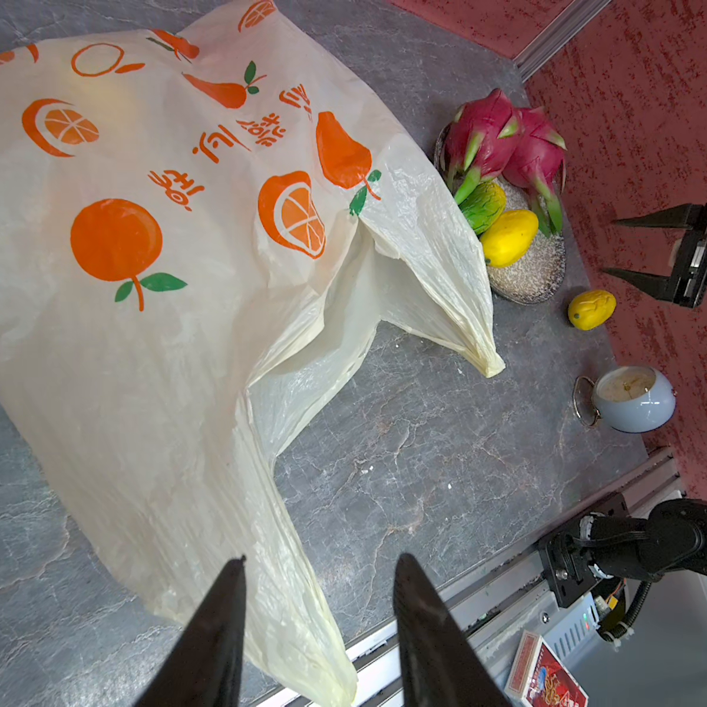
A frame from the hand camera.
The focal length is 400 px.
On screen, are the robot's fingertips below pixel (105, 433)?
yes
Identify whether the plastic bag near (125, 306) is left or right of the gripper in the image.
left
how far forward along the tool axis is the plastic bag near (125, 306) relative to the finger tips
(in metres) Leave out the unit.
0.111
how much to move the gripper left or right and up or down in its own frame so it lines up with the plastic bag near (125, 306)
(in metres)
0.090 left, 0.022 up
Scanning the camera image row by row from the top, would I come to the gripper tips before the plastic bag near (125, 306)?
no
